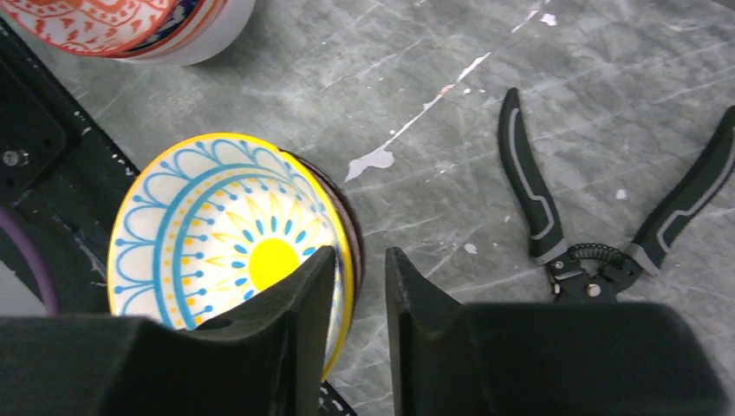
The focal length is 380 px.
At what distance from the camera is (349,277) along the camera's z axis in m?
0.136

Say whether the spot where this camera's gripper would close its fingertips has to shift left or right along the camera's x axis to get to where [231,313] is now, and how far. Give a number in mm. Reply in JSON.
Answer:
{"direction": "left", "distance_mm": 25}

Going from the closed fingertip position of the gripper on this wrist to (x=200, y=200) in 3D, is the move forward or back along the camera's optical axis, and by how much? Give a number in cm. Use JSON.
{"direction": "forward", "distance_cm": 3.9}

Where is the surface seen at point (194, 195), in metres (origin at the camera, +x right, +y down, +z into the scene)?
(-0.089, -0.005, 0.185)

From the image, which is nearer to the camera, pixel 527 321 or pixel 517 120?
pixel 527 321

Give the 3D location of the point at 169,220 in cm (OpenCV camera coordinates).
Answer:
(-10.1, 0.7, 18.4)

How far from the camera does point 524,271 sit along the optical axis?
0.774 ft

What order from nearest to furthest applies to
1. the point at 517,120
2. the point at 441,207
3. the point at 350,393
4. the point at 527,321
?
the point at 527,321 < the point at 517,120 < the point at 441,207 < the point at 350,393

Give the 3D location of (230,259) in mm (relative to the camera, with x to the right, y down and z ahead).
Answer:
(-77, 29, 202)

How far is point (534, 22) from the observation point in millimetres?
218

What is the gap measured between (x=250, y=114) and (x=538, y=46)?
18.0 centimetres

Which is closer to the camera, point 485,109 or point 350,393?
point 485,109

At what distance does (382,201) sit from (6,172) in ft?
0.838

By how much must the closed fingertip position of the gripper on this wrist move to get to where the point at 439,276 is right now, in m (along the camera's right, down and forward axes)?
(0.048, 0.026, 0.092)

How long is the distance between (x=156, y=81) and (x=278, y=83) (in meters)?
0.083

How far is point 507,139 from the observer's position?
0.218 meters

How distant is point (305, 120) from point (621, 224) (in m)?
0.205

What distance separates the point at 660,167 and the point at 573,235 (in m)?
0.063

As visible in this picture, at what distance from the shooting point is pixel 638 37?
0.699 feet

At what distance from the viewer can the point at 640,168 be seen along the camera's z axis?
22.2 cm

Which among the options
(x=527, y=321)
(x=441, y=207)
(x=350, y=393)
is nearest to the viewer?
(x=527, y=321)

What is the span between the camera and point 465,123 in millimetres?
228

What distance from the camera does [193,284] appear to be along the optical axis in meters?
0.194

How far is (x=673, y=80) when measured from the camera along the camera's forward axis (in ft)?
0.702

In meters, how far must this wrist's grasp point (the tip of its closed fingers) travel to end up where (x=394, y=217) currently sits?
0.093

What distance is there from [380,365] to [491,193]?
5.34 inches

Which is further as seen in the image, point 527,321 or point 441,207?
point 441,207
